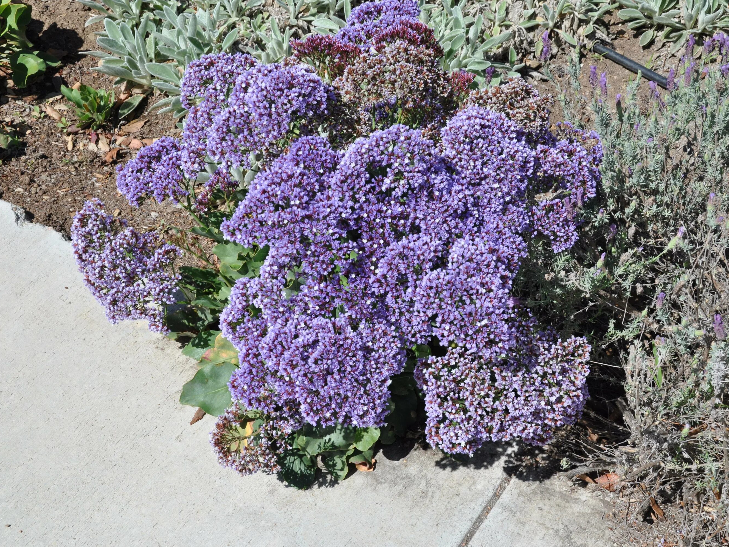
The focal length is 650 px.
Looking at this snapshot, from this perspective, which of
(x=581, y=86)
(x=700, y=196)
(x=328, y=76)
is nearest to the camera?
(x=700, y=196)

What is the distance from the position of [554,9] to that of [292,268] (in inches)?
147

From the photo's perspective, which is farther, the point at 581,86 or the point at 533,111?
the point at 581,86

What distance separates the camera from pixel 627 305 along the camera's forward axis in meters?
2.95

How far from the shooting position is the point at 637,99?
4.44 m

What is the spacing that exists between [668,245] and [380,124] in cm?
139

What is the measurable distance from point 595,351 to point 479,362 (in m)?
0.81

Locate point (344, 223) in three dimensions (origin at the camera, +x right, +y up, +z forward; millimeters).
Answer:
(-79, 194, 2549)

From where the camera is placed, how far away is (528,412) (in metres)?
2.59

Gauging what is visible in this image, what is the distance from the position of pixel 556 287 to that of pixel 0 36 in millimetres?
4710

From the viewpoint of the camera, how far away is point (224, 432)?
113 inches

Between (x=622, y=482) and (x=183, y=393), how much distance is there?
6.64 ft

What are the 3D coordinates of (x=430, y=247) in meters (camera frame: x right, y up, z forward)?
(0.25, 0.10, 2.49)

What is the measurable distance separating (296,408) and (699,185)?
2.02m

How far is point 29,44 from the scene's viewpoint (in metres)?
5.34

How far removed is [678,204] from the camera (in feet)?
10.0

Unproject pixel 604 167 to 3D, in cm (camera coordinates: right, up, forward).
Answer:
(109, 48, 297)

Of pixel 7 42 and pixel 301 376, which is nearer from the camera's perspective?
pixel 301 376

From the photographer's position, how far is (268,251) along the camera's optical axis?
310cm

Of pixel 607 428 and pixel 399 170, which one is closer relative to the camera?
pixel 399 170

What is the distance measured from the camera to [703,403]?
259 cm

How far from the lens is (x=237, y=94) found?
276cm

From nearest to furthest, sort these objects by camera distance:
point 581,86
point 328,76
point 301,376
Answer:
point 301,376
point 328,76
point 581,86
